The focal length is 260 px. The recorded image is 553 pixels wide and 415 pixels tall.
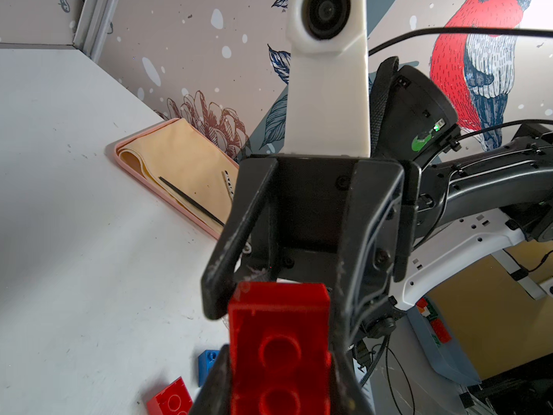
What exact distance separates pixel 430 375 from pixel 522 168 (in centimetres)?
58.8

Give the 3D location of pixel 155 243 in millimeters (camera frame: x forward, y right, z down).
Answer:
(383, -180, 49)

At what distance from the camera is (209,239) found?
1.516 ft

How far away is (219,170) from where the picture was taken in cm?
61.6

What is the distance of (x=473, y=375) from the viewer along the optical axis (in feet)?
2.358

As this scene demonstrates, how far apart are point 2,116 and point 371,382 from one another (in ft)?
2.352

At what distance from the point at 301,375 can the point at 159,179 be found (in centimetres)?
45.3

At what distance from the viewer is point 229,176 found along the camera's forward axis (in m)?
0.627

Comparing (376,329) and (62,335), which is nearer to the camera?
(62,335)

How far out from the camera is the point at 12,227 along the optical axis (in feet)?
0.903

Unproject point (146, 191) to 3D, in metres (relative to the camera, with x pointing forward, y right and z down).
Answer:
(0.433, -0.220, -0.025)

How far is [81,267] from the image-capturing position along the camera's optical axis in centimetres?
29.6

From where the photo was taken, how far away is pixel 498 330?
945 millimetres

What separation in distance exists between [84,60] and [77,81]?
0.328 ft

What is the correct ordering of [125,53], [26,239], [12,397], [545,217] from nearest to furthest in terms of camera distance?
[12,397]
[26,239]
[545,217]
[125,53]

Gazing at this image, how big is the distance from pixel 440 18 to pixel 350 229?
64.7 centimetres

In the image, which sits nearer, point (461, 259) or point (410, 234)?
point (410, 234)

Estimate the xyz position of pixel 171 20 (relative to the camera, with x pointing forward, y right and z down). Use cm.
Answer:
(58.4, -24.0, -39.8)

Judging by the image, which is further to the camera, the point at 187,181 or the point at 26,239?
the point at 187,181

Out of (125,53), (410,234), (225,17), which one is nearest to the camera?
(410,234)

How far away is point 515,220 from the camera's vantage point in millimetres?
351

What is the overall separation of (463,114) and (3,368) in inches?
32.84

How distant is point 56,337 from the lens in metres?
0.243
